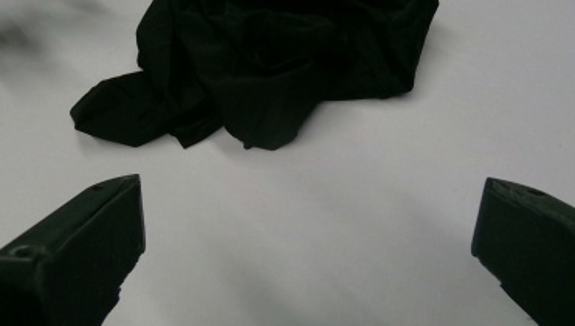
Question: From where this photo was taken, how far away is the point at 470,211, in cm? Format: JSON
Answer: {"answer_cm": 16.0}

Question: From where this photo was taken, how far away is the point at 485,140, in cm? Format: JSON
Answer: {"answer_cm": 18.7}

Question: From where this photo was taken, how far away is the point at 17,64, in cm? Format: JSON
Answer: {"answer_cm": 29.7}

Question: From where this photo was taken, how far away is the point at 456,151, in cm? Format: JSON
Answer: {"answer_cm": 18.4}

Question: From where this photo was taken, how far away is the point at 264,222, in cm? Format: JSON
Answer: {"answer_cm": 16.8}

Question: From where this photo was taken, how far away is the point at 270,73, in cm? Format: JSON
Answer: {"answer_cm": 19.1}

